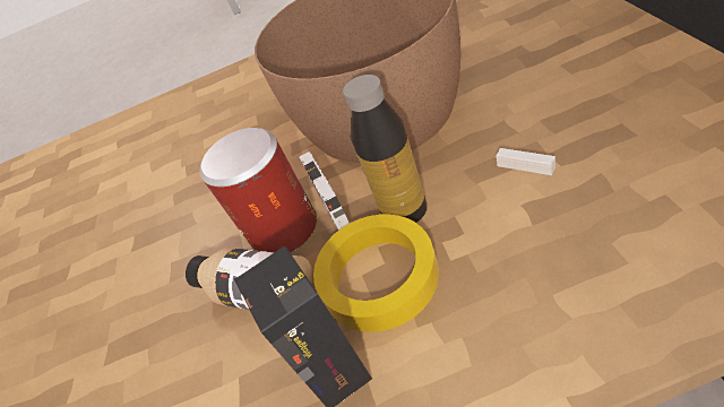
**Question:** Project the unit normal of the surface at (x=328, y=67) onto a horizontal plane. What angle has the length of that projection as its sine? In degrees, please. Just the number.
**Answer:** 75

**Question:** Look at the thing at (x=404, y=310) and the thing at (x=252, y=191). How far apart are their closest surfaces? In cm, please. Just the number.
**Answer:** 3.7

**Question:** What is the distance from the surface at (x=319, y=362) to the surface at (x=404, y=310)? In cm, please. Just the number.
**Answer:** 8.9

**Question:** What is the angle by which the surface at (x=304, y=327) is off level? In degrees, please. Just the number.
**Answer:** 90

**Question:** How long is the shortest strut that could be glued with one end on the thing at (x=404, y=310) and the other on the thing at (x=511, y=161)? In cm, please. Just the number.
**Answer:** 10.9

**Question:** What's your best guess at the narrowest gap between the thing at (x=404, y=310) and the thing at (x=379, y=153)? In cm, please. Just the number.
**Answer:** 0.4

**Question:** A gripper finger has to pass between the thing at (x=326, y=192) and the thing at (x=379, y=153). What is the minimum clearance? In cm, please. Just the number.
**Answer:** 3.1

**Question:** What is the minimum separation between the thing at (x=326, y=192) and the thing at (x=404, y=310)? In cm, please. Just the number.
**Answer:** 0.5

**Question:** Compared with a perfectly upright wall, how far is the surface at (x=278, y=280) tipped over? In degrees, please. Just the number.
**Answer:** 90

